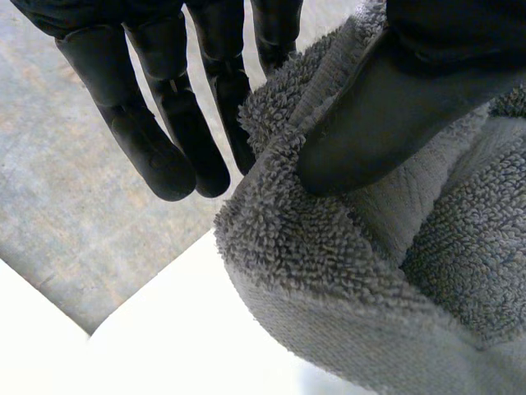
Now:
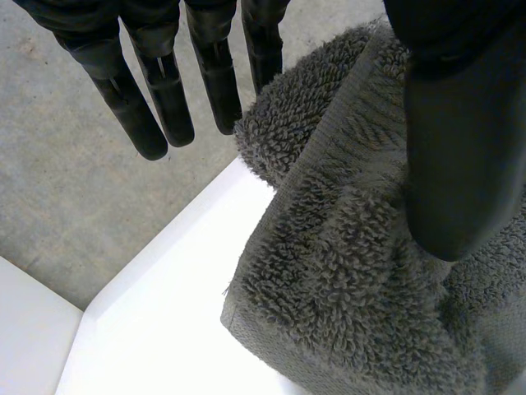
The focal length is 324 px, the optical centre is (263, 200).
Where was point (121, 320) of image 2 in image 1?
[129, 353]
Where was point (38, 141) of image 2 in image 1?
[66, 160]
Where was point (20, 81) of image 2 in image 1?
[57, 102]
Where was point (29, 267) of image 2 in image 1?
[42, 285]
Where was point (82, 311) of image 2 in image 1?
[90, 335]
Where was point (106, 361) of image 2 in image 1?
out of view
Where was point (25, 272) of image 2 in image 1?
[38, 290]
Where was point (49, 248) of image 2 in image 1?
[64, 267]
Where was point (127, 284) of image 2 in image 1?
[138, 312]
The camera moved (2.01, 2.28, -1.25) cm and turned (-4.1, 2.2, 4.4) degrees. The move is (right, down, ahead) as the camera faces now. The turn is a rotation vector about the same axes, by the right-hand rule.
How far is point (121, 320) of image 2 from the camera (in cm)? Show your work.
In image 1: (129, 353)
Lens distortion: small
Corrected for the turn = (129, 353) rotated by (4.1, -2.2, -4.4) degrees = (130, 338)
Disparity in y = 338 - 320 = 18 px
Pixels from centre = 338 - 200 = 138 px
Depth = (focal length · move down - pixels from centre · move ahead) / disparity = (324 · 2.28 - 138 · (-1.25)) / 18 = (738.72 - (-172.5)) / 18 = 911.22 / 18 = 50.6 cm
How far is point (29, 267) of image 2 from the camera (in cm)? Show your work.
In image 1: (42, 285)
Lens distortion: small
Corrected for the turn = (42, 285) rotated by (4.1, -2.2, -4.4) degrees = (34, 280)
Disparity in y = 280 - 267 = 13 px
Pixels from centre = 280 - 200 = 80 px
Depth = (focal length · move down - pixels from centre · move ahead) / disparity = (324 · 2.28 - 80 · (-1.25)) / 13 = (738.72 - (-100)) / 13 = 838.72 / 13 = 64.5 cm
